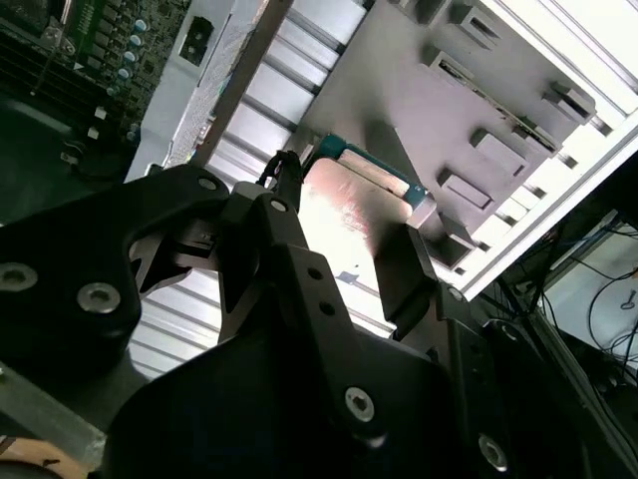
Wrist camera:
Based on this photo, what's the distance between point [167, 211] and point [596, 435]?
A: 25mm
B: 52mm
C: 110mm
C
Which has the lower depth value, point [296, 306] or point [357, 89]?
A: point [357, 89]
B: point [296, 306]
B
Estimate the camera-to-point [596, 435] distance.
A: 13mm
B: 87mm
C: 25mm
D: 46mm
B
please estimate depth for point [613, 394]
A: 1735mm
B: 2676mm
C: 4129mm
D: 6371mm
A
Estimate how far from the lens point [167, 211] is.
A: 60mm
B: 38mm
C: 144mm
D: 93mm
D
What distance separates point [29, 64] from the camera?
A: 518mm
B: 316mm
B
